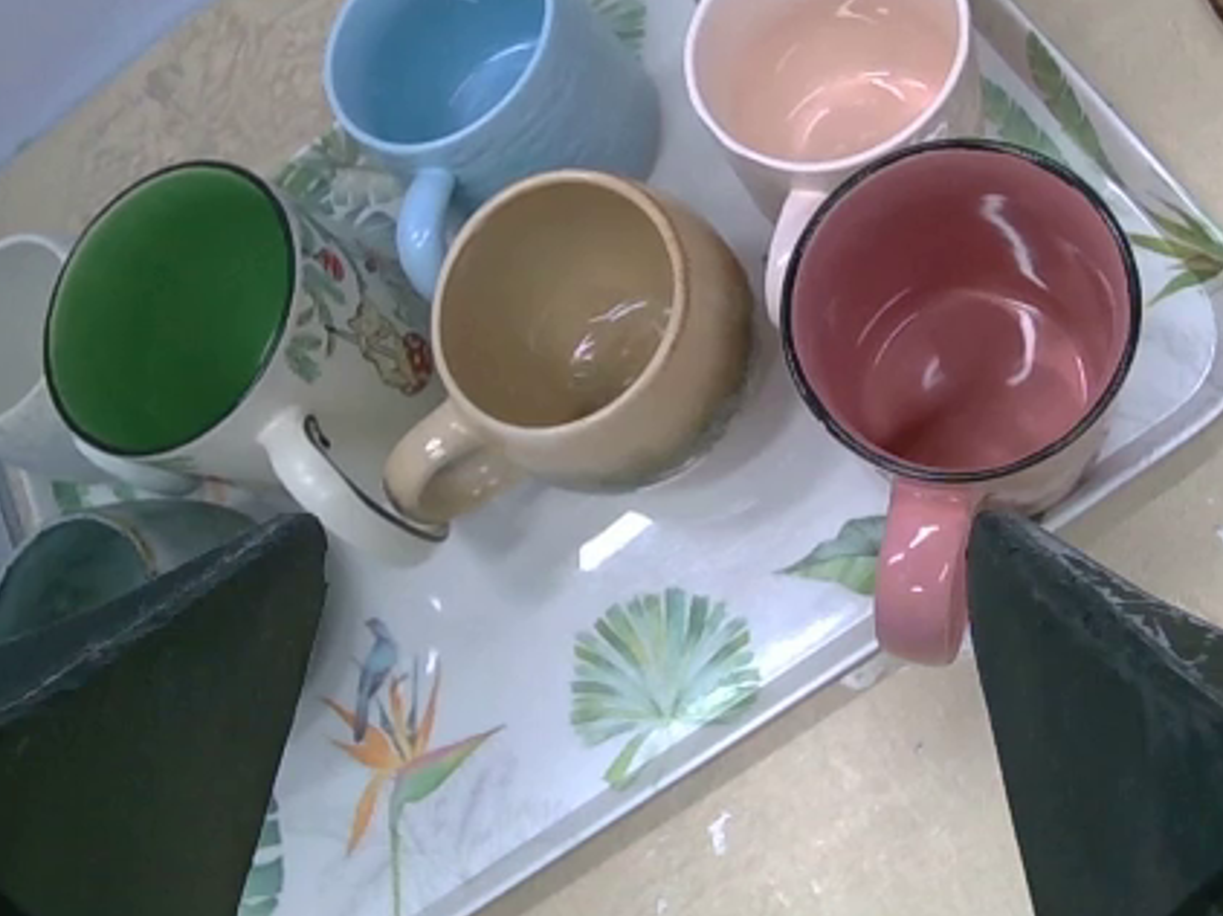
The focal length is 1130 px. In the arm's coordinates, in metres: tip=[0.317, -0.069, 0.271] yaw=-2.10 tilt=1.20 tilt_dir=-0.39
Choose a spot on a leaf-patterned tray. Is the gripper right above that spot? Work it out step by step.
Leaf-patterned tray: at (633, 633)
Going straight down, the gripper lands at: (864, 636)
Gap right in the picture: about -0.101 m
Gap up in the picture: about 0.013 m
Picture right, in the arm's axes = (cos(yaw), sin(yaw)) = (cos(-2.10), sin(-2.10)) = (-0.505, -0.863)
Picture up, in the arm's axes = (-sin(yaw), cos(yaw)) = (0.863, -0.505)
Move = gap right * picture right + gap up * picture up = -0.101 * (-0.505, -0.863) + 0.013 * (0.863, -0.505) = (0.062, 0.081) m
Goal = tip + move = (0.317, -0.069) + (0.062, 0.081) = (0.379, 0.012) m
Length of the move = sqrt(0.062^2 + 0.081^2) = 0.102 m
Lined up (within 0.02 m)? 0.102 >= 0.02, so no
